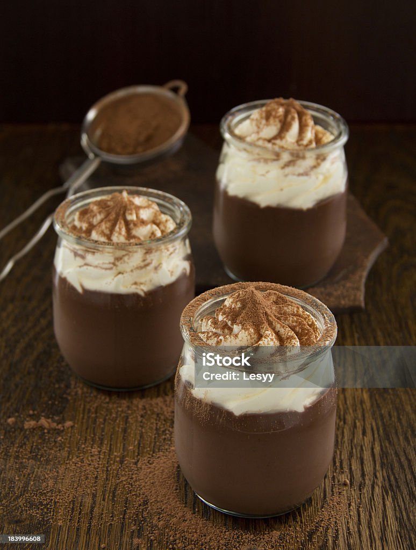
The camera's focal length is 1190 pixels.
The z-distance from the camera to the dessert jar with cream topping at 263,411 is 47 cm.
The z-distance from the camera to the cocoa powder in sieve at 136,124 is 81 cm.
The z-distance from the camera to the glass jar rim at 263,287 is 51 cm.
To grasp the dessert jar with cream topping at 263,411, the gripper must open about 6 cm.
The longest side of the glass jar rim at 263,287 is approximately 6 cm.
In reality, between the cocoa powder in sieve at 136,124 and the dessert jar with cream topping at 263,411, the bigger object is the dessert jar with cream topping.
